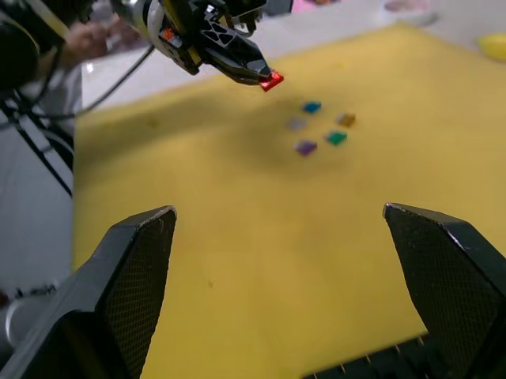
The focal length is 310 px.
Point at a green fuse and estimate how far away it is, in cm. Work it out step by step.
Position in the image: (334, 137)
Edge pixels: (326, 138), (345, 138)
Apparent size = 345 - 326 = 19 px
Actual size ~ 1.9 cm
Distance from the camera = focal length * actual size / apparent size = 310 * 1.9 / 19 = 31.0 cm
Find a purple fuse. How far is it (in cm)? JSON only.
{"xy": [304, 146], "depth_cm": 30.7}
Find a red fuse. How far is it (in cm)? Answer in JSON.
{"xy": [267, 82], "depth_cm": 26.4}
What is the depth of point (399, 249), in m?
0.096
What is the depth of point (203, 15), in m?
0.255
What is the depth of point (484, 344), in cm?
6.1
